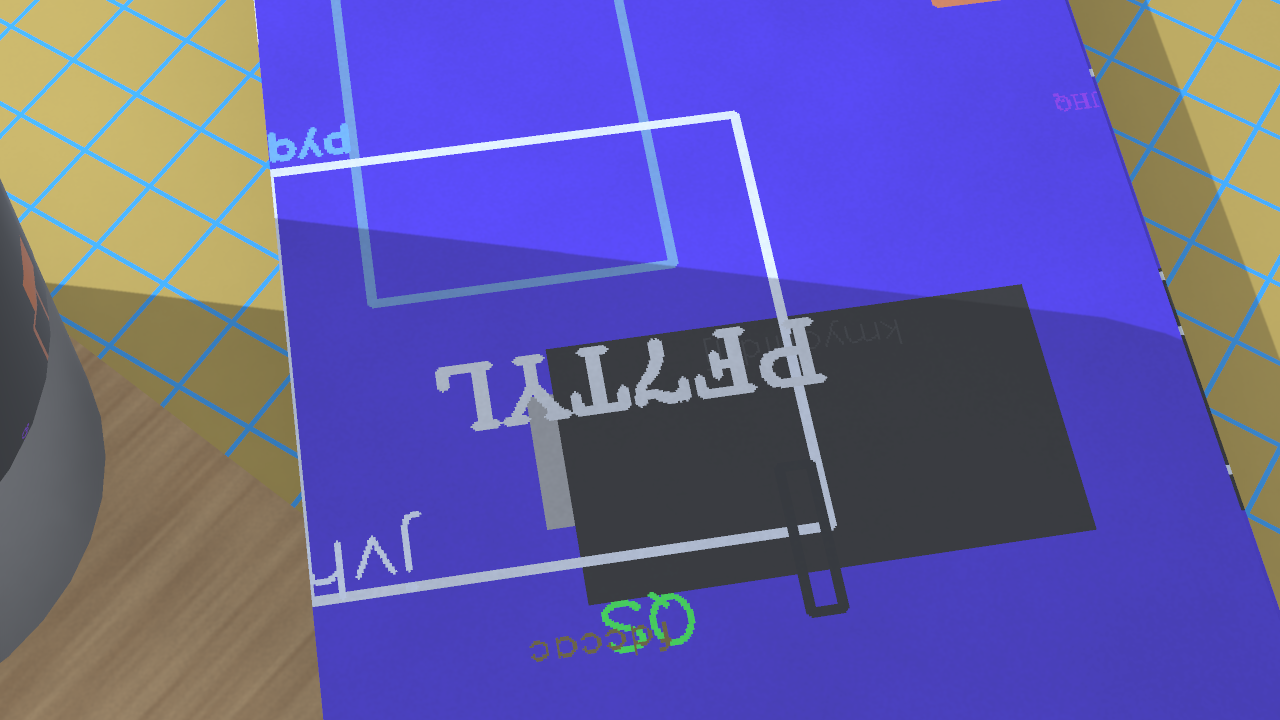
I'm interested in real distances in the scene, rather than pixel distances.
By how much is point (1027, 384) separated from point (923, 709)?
0.057 metres

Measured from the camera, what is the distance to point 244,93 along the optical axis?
0.382 meters

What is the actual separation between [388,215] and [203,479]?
2.13 inches

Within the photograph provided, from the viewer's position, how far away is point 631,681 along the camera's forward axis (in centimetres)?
29.5

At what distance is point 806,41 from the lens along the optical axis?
35.3 cm

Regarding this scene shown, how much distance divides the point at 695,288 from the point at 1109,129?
77mm

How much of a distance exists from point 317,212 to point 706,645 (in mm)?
97

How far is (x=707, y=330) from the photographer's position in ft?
1.063

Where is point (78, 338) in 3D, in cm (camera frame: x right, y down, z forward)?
(-9.7, -0.4, 35.6)

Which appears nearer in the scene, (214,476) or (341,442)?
(341,442)

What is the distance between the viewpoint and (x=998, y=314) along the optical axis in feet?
1.071

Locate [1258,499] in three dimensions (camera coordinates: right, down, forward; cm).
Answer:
(10.3, 2.3, 34.4)

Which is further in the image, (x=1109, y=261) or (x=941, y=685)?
(x=1109, y=261)

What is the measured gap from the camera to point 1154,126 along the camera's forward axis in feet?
1.252

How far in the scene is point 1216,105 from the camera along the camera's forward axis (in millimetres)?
384

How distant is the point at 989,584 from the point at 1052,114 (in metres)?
0.087

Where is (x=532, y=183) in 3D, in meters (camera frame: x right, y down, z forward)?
(-0.018, -0.029, 0.338)

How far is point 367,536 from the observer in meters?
0.306

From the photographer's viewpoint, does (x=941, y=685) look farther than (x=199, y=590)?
No

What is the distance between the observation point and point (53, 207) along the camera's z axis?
0.369 meters

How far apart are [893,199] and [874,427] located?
0.043m
